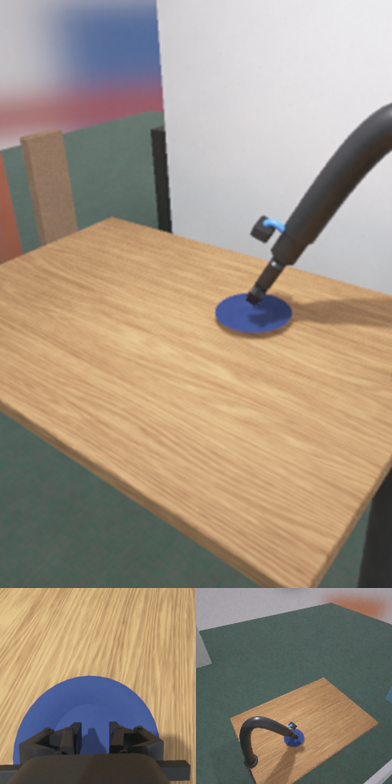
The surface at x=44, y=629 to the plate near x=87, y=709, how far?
15.2 cm.
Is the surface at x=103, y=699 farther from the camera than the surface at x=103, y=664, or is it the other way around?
The surface at x=103, y=664.
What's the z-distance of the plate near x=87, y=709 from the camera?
17.5 cm.
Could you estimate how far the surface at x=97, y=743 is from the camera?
15.9 cm.
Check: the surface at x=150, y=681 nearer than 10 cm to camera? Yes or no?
No.
